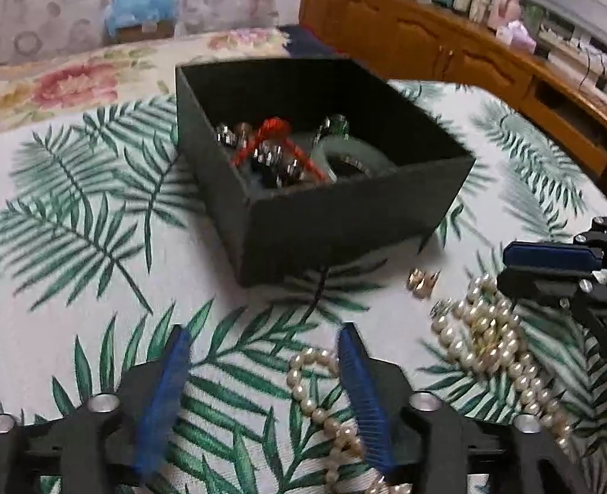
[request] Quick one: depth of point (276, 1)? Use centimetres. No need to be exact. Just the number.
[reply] 183
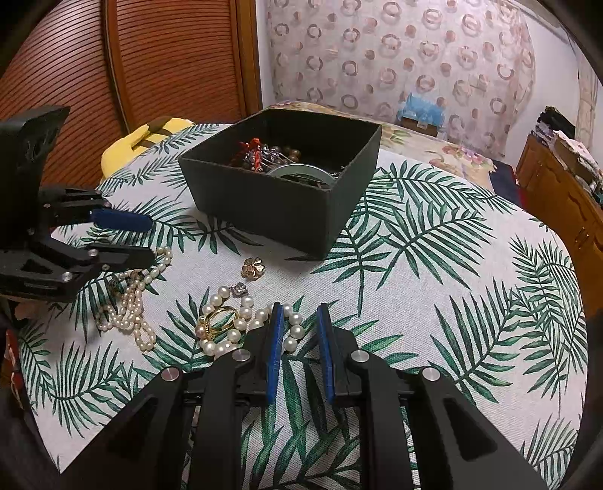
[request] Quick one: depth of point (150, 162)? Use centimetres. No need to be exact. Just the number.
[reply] 29
